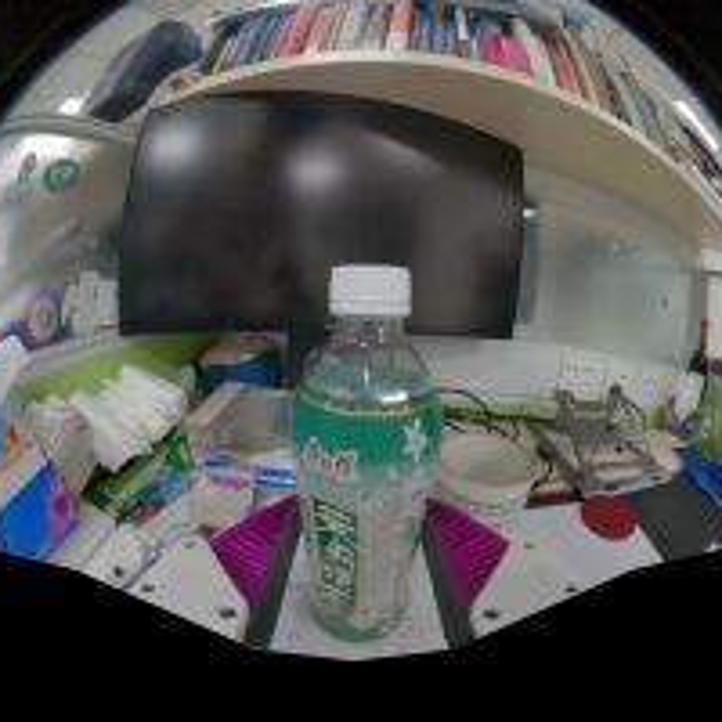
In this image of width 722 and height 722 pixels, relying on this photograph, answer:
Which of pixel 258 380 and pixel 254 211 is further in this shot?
pixel 258 380

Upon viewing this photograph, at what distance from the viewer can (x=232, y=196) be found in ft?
1.016

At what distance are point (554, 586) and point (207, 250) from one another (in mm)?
403

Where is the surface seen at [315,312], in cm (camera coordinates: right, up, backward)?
(-5.4, 5.9, -37.2)

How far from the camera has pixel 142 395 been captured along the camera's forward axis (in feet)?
0.953

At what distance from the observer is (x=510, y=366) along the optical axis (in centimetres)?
50.0

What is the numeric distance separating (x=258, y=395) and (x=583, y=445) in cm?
45.3

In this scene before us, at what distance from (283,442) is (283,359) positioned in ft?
0.672

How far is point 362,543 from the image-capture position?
0.111 m

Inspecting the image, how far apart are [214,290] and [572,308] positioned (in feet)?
1.923

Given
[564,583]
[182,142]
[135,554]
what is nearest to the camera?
[564,583]

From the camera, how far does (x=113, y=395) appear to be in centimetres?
28.2

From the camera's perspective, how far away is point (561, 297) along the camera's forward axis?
0.488 m

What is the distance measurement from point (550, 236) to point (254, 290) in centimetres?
50.3

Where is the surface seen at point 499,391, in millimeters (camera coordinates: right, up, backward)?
(243, -52, -515)

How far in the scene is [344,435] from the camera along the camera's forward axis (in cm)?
10.2

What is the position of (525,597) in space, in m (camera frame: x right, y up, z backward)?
(0.047, -0.066, -0.060)

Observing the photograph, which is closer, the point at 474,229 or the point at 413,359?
the point at 413,359

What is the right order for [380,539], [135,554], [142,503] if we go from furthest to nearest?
[142,503]
[135,554]
[380,539]

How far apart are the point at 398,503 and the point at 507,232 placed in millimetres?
422

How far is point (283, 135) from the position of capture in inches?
11.77

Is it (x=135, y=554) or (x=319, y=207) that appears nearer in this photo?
(x=135, y=554)

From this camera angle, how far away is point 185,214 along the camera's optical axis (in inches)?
11.86
